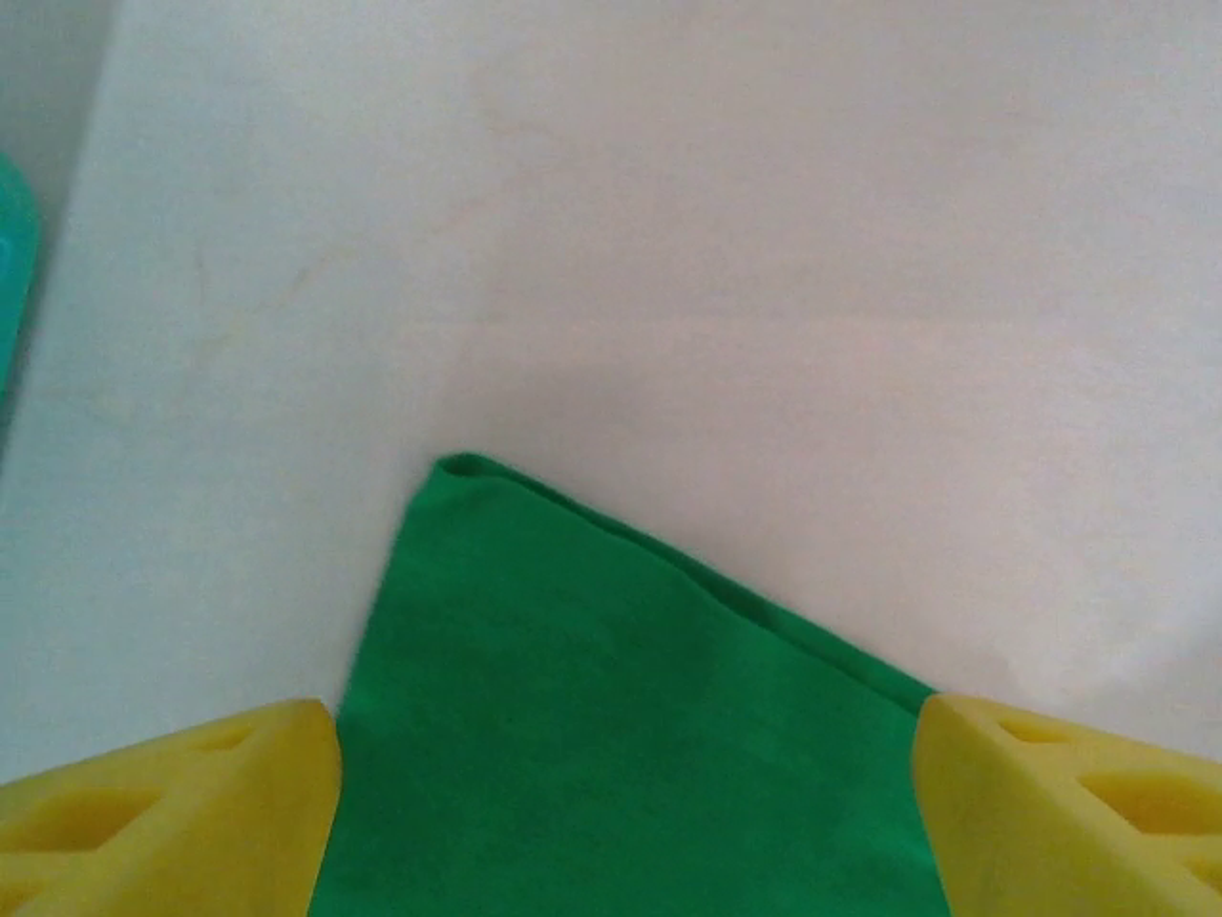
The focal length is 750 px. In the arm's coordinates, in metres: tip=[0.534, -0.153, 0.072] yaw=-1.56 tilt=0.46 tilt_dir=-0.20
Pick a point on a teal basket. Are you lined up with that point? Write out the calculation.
Teal basket: pixel (20, 214)
Going straight down, the gripper lands at: (599, 645)
Gap right in the image ≈ -0.096 m
Gap up in the image ≈ 0.077 m
Image right, in the arm's axes = (cos(yaw), sin(yaw)) = (cos(-1.56), sin(-1.56)) = (0.011, -1.000)
Image up, in the arm's axes = (-sin(yaw), cos(yaw)) = (1.000, 0.011)
Move = gap right × image right + gap up × image up = -0.096 × (0.011, -1.000) + 0.077 × (1.000, 0.011) = (0.076, 0.097) m
Goal = tip + move = (0.534, -0.153) + (0.076, 0.097) = (0.610, -0.056) m
Length of the move = √(0.076² + 0.097²) = 0.123 m
Lined up (within 0.02 m)? 0.123 ≥ 0.02, so no
